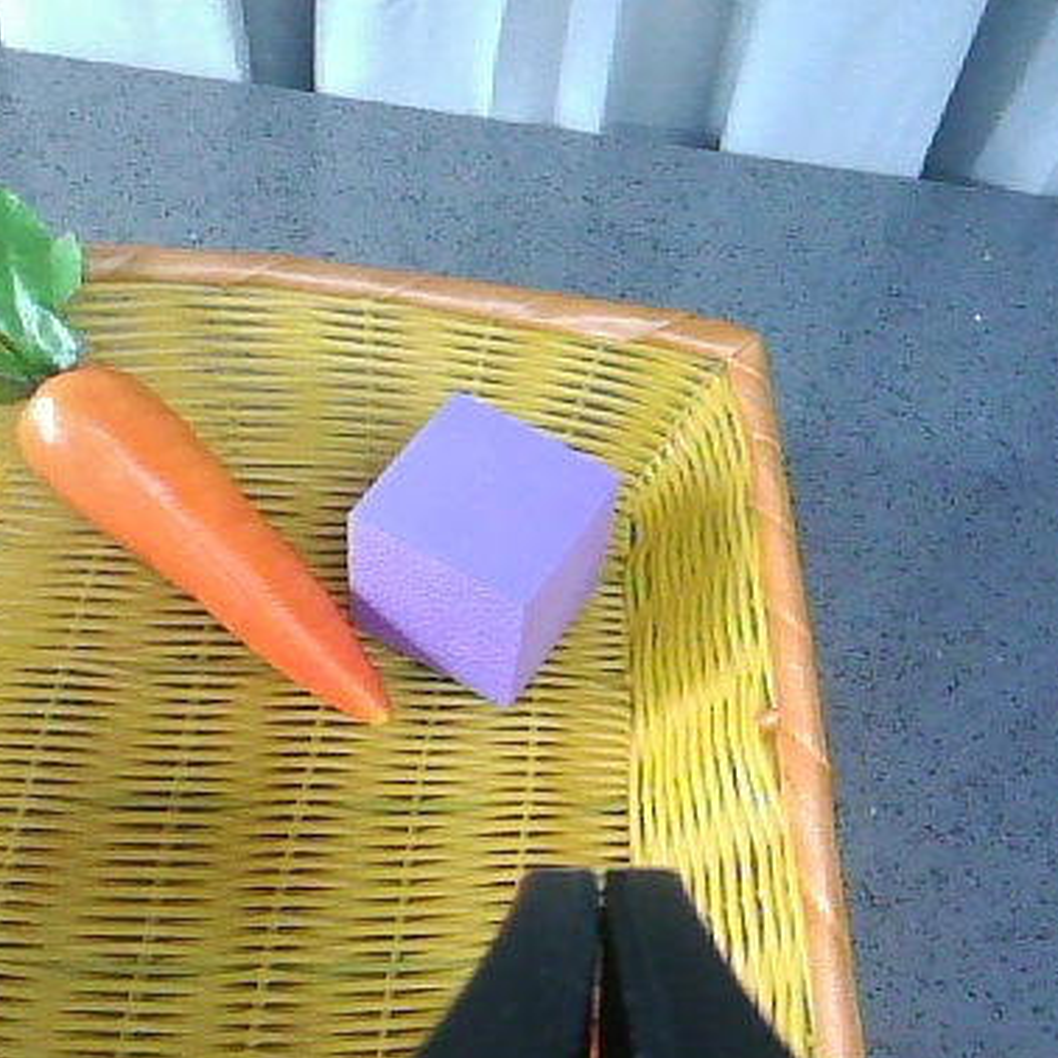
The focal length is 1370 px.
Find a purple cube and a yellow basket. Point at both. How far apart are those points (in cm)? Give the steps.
Purple cube: pixel (480, 533), depth ≈ 39.6 cm
Yellow basket: pixel (88, 916), depth ≈ 37.8 cm
Offset across the image ≈ 14.9 cm
Depth offset = 39.6 − 37.8 = 1.8 cm
Total distance = √(offset across the image² + depth offset²) = √(14.9² + 1.8²) = 15.0 cm
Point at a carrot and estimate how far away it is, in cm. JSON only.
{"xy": [113, 449], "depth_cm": 40.2}
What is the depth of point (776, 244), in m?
0.59
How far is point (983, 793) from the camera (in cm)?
46.2
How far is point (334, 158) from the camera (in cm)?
57.4
